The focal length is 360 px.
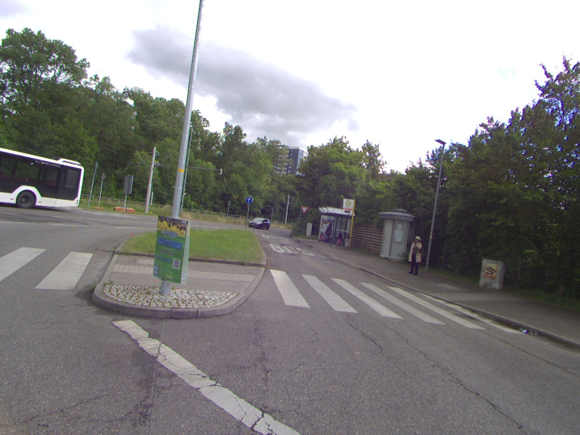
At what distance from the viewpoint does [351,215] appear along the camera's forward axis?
25.8 m

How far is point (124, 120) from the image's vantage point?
68058 millimetres

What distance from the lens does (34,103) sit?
230 feet

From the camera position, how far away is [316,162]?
43792 mm

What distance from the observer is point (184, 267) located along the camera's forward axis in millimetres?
5782

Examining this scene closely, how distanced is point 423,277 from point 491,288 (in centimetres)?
264

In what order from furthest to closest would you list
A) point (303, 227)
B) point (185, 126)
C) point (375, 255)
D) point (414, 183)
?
1. point (303, 227)
2. point (375, 255)
3. point (414, 183)
4. point (185, 126)

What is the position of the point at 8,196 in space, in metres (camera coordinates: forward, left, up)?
(19.34, 14.63, 1.02)

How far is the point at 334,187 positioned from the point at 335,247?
26.7 feet

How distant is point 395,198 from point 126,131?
194 feet

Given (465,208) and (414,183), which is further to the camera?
(414,183)

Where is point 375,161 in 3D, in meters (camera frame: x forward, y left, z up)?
(54.98, -13.27, 8.27)

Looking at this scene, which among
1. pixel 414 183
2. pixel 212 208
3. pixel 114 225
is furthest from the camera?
pixel 212 208

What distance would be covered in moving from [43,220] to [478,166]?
18341 mm

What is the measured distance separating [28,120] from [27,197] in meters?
51.7

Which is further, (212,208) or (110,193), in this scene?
(212,208)

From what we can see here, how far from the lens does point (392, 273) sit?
49.0 ft

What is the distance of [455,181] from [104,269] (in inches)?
543

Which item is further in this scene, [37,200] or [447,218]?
[37,200]

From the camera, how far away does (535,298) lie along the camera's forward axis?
1276cm

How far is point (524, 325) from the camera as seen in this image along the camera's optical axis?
28.3ft

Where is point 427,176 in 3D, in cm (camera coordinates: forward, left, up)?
(2088, -817, 232)

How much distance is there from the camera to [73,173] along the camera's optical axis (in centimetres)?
2268
